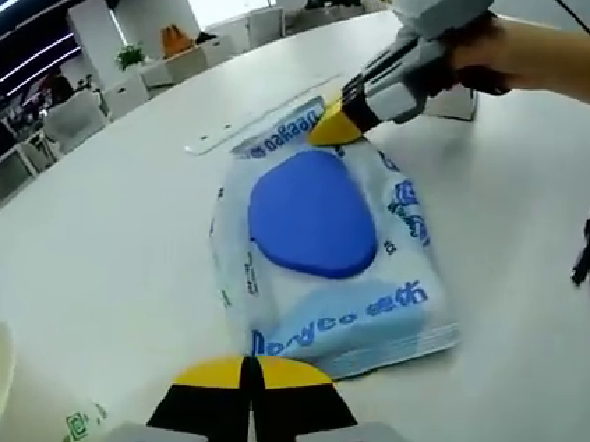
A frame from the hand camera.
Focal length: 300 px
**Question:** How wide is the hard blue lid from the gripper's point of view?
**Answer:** 7.1 centimeters.

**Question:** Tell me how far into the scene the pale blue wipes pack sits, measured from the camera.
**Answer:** 11.2 centimeters.

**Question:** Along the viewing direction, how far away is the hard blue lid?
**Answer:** 17.5 centimeters.

